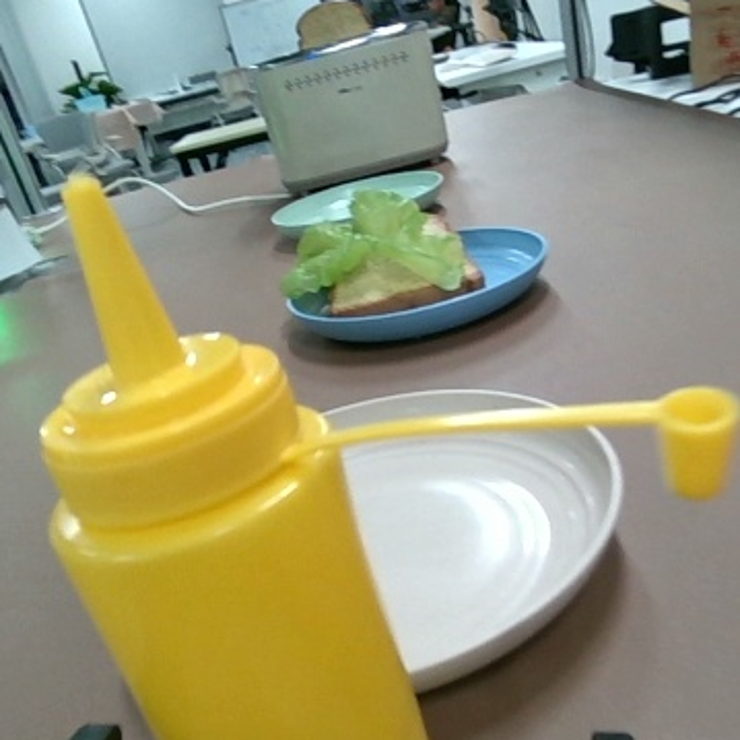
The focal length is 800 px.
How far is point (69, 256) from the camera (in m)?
1.114
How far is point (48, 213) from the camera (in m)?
1.624
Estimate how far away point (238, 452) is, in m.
0.109
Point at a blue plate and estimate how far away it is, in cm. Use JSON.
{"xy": [510, 248], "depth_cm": 62.6}
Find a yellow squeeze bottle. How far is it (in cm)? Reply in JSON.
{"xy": [213, 557], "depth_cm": 11.0}
